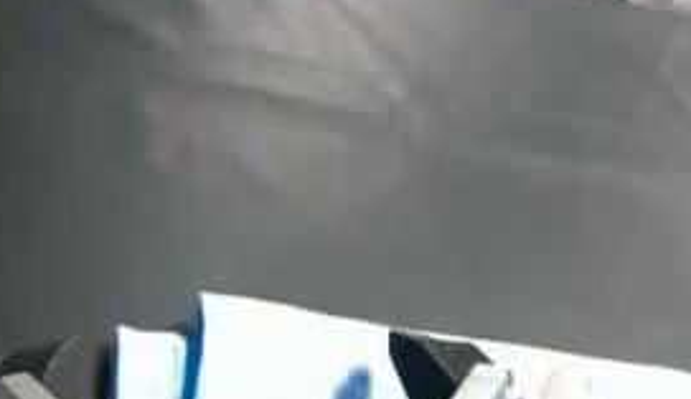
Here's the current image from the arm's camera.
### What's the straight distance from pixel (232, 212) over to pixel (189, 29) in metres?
About 0.118 m

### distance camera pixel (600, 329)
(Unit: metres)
About 0.309 m

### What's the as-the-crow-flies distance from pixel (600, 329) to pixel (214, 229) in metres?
About 0.139 m

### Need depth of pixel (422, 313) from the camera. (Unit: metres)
About 0.285 m

